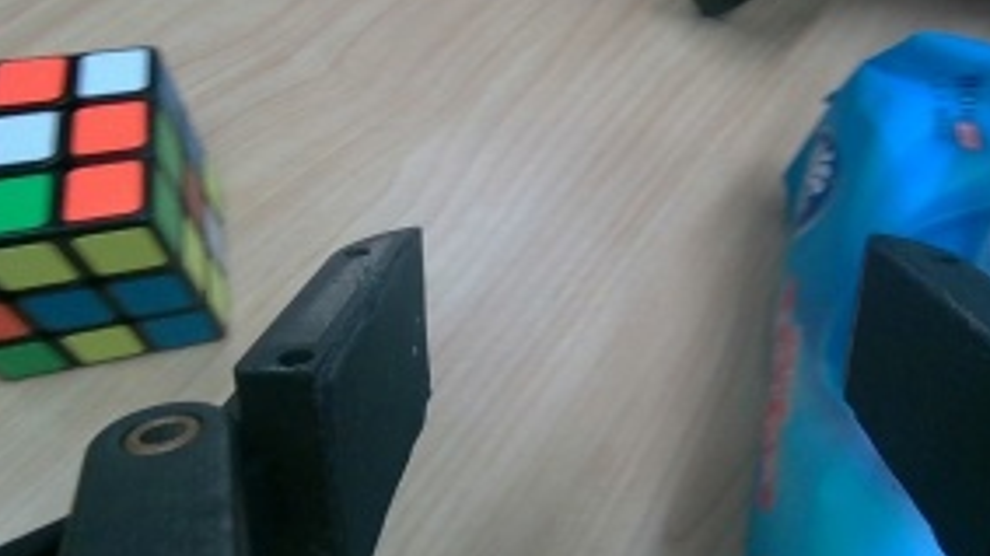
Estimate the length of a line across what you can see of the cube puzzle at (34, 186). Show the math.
Physical span ≈ 7.6 cm
Edges: (22, 62), (52, 368)
Apparent span = √((52 − 22)² + (368 − 62)²) = 307 px
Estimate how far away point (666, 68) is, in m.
0.283
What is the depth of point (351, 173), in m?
0.243
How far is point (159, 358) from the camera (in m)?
0.203
